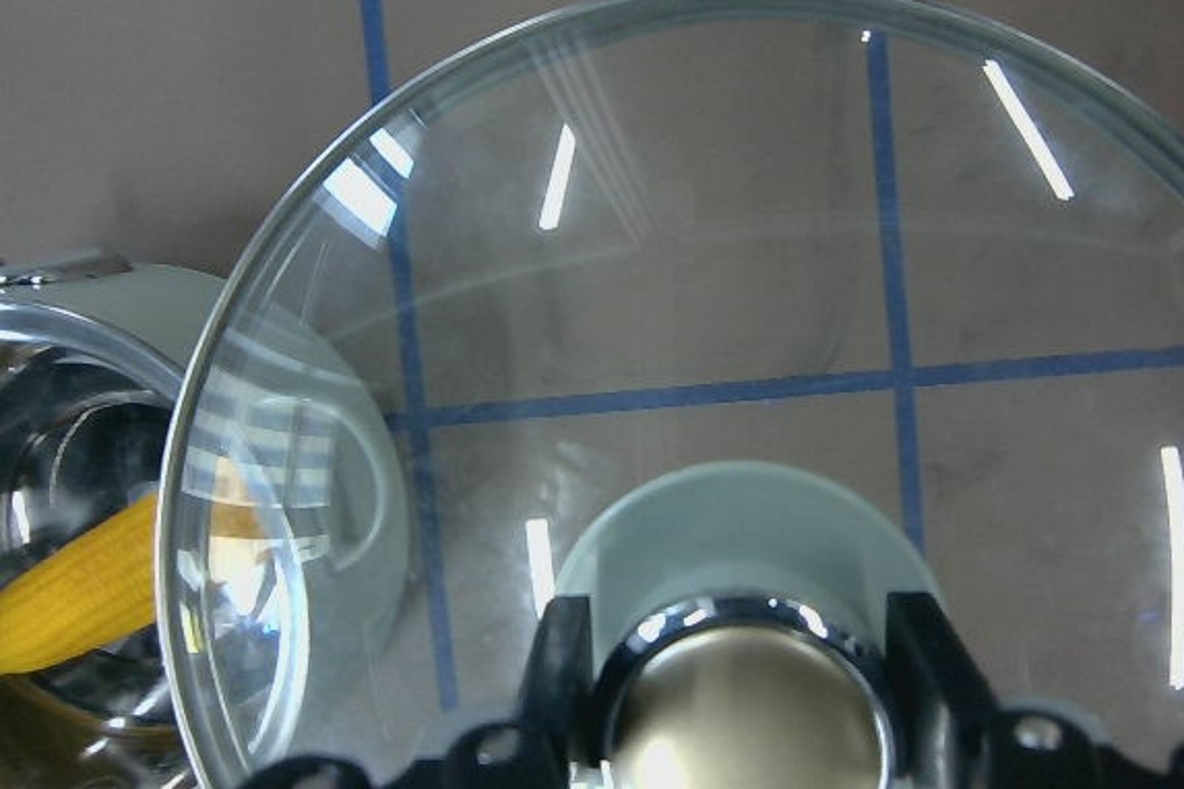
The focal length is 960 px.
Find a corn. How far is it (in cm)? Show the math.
Pixel: (85, 597)
Opposite edges: (60, 549), (107, 643)
Span in pixels = √((107 - 60)² + (643 - 549)²) = 105 px
Actual span ≈ 4.5 cm
Distance = focal length · actual span / span in pixels = 960 · 4.5 / 105 = 41.1 cm
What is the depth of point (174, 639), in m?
0.203
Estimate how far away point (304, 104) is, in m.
0.470
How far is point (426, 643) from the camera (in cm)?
47.4
